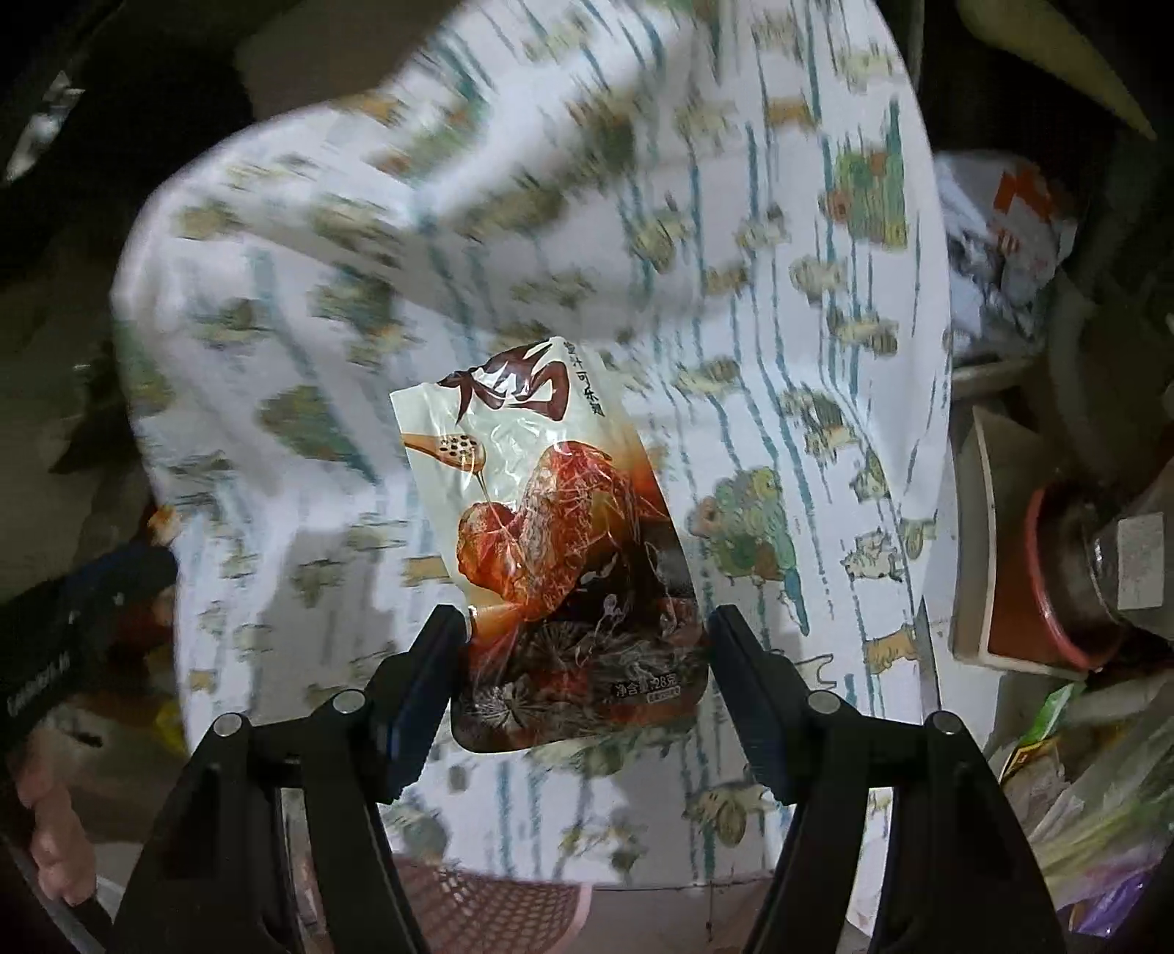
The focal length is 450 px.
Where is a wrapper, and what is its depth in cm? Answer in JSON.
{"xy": [532, 472], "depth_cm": 12.3}
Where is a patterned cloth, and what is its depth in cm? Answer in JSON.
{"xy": [698, 190], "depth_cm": 21.1}
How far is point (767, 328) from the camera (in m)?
0.29
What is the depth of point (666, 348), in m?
0.30
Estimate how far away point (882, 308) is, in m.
0.25
